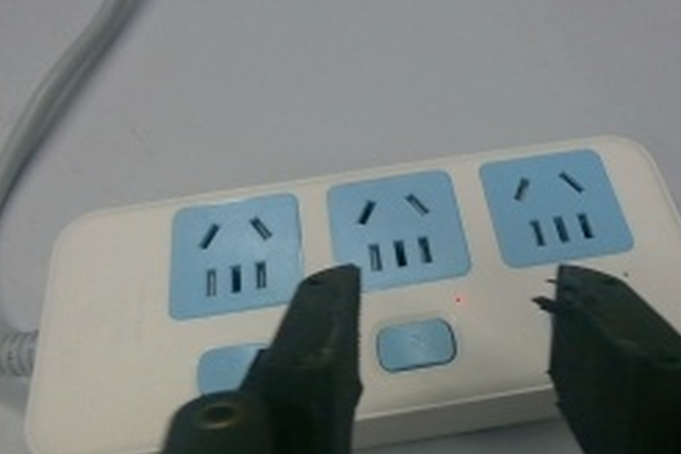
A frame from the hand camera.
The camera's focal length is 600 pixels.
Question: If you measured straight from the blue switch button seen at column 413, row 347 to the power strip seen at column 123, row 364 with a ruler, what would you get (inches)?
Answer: 2.7 in

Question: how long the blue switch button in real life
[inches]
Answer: 0.7 in

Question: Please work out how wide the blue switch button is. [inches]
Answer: 0.4 in

